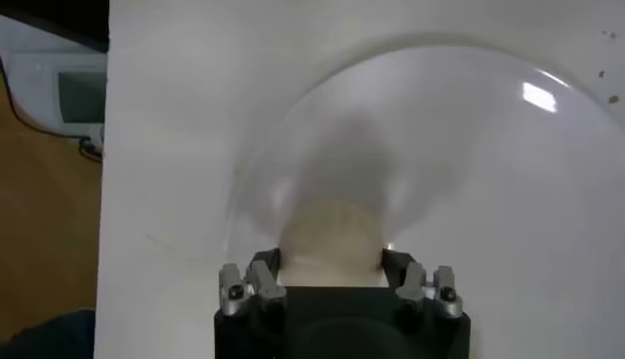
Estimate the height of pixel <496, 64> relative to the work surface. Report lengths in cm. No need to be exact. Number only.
3

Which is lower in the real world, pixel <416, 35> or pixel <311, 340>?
pixel <416, 35>

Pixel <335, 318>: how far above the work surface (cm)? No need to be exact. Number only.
14

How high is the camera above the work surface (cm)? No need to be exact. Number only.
26

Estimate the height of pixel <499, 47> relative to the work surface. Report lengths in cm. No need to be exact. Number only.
0

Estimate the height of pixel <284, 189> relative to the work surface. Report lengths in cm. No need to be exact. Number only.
2

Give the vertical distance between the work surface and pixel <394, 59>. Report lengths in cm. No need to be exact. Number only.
3

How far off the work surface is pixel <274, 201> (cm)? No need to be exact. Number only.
2

